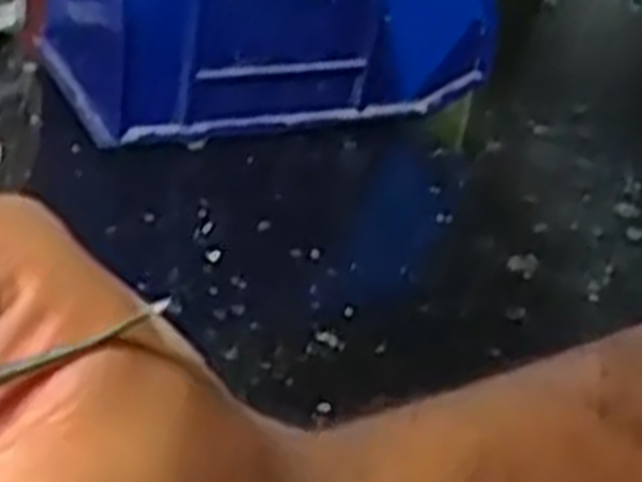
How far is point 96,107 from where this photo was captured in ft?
1.590

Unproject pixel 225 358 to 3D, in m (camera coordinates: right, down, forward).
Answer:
(-0.028, 0.035, 0.377)

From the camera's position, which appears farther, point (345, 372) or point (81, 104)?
point (81, 104)

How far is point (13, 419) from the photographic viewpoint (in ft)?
0.590

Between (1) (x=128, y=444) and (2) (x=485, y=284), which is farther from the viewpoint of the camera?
(2) (x=485, y=284)

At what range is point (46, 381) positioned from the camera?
18.1cm

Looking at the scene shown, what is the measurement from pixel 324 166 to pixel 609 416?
24.6cm

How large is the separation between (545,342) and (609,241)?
7.6cm

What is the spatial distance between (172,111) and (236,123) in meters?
0.027

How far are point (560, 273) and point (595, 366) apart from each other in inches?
6.82

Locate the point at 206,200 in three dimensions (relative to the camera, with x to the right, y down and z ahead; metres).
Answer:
(-0.041, -0.014, 0.454)

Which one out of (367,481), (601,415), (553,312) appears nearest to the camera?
(367,481)

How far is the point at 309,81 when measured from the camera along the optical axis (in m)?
0.506

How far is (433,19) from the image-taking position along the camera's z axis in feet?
1.684

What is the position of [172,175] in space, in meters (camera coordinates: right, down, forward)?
(-0.055, -0.024, 0.467)

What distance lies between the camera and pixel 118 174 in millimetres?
458

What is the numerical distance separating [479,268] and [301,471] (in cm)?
23.0

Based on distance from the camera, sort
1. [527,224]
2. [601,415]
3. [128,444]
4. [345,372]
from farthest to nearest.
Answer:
[527,224] → [345,372] → [601,415] → [128,444]

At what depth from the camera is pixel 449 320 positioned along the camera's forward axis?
0.408 m

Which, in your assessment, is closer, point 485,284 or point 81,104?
point 485,284

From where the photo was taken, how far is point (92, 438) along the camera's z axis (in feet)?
0.586

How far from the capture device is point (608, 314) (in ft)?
1.419

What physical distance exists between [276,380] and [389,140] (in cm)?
17.4
